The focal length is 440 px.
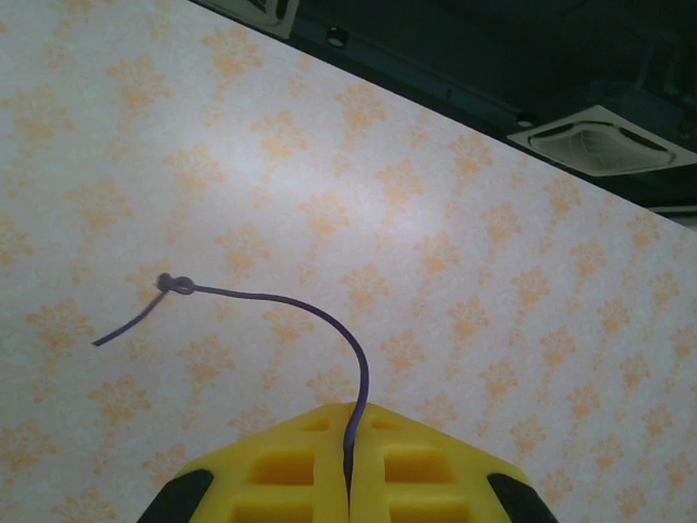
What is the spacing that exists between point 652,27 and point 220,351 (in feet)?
10.930

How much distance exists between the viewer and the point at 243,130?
0.444 metres

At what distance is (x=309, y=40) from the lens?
276.5 centimetres

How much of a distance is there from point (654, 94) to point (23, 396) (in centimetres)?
341.5

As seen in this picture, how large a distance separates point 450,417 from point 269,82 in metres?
0.446

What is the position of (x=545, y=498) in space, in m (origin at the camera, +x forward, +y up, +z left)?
(0.597, -0.328, -0.273)

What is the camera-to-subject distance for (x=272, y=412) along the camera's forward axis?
1.579 ft

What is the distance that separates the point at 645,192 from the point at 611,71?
1164 millimetres

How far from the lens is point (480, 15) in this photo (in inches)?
111.96

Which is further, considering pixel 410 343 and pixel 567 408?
pixel 567 408

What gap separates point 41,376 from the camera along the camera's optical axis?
413 mm

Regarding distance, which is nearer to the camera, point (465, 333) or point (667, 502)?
point (465, 333)

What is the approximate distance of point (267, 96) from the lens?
44.7 cm

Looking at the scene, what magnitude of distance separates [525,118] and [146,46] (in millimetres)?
3304

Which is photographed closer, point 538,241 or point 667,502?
point 538,241

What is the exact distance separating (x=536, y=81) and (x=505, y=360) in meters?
3.031

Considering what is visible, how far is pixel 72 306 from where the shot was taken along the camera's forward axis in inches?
16.37

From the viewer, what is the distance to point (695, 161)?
2.957 meters

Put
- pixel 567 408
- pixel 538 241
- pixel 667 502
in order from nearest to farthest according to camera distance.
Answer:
1. pixel 538 241
2. pixel 567 408
3. pixel 667 502

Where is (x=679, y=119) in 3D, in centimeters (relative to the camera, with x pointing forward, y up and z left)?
(279.0, 91.0, -212.8)

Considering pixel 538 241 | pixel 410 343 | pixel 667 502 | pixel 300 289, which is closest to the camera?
pixel 300 289

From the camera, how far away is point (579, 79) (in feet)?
9.664

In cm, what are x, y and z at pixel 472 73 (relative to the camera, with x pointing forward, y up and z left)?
(301.2, 130.5, -86.2)
